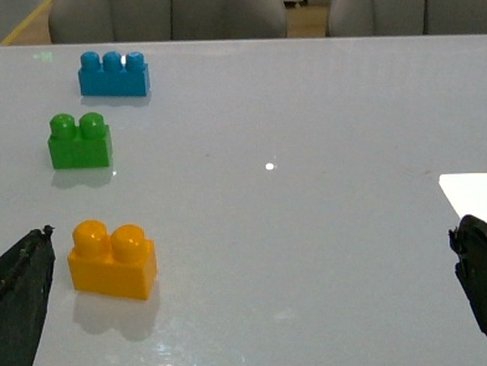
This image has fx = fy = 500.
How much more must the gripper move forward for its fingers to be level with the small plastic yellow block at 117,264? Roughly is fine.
0.20 meters

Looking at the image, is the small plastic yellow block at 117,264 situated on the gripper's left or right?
Left

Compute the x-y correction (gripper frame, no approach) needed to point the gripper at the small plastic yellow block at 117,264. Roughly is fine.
0.07 meters to the left and 0.22 meters down

